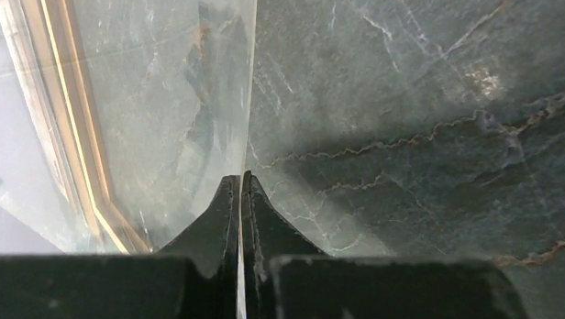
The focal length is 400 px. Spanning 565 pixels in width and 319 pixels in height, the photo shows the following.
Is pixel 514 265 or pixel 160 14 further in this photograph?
pixel 160 14

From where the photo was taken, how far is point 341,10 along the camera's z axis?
109 mm

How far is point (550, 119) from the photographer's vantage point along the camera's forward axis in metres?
0.081

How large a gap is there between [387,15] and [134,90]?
0.196 m

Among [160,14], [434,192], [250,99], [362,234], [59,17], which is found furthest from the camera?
[59,17]

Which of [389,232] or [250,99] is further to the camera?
[250,99]

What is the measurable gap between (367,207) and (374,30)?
53mm

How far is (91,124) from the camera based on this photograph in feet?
1.186

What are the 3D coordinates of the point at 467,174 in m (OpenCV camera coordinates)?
(0.043, 0.003, 0.097)

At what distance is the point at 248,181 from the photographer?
0.134 meters

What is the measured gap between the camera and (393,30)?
9.9 cm

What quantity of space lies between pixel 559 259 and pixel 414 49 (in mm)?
55

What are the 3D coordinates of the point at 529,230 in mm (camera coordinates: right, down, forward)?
(53, 15, 91)

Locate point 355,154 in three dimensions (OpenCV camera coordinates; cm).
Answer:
(2.2, -0.2, 12.2)

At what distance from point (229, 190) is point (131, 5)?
0.495 ft

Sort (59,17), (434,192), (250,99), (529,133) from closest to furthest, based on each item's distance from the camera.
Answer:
(529,133) < (434,192) < (250,99) < (59,17)

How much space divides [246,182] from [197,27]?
7.8 centimetres

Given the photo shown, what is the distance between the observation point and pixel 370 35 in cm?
10.4

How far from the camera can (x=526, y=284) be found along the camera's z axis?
96mm

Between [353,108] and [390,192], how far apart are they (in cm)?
2.6

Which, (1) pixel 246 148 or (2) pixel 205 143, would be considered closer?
(1) pixel 246 148

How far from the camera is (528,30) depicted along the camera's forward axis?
0.078 metres

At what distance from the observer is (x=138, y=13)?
8.29 inches
